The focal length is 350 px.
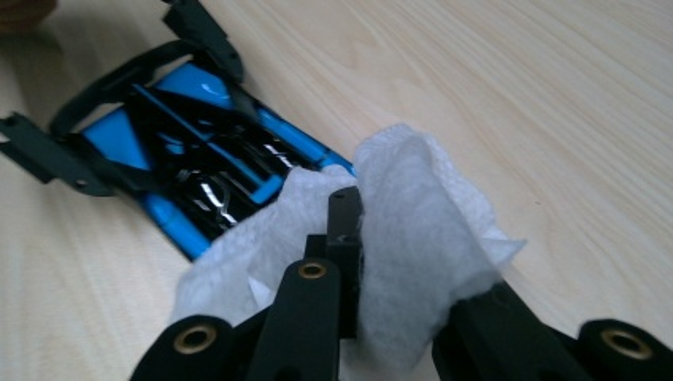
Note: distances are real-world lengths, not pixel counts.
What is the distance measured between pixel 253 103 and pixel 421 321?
0.107 meters

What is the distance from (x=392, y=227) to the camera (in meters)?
0.079

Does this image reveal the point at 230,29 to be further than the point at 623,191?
Yes

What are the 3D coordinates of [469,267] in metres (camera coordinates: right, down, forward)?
(0.026, 0.015, 0.067)

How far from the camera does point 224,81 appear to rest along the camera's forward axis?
143mm

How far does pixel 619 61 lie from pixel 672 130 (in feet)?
0.168

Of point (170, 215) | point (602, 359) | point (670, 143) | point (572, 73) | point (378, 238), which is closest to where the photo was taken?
point (602, 359)

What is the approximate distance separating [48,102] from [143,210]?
10.9 centimetres

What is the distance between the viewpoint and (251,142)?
0.130 m

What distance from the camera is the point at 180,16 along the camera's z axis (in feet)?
0.469

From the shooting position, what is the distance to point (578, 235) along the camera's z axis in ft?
0.467

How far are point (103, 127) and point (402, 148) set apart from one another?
0.368ft

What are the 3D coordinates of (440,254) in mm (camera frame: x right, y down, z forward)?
(21, 13, 70)

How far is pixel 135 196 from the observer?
0.119 m

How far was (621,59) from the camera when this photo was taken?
197 millimetres

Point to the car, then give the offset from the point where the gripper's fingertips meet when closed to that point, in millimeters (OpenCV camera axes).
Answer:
(197, 150), offset (-59, -21, 13)

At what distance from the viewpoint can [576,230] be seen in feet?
0.470
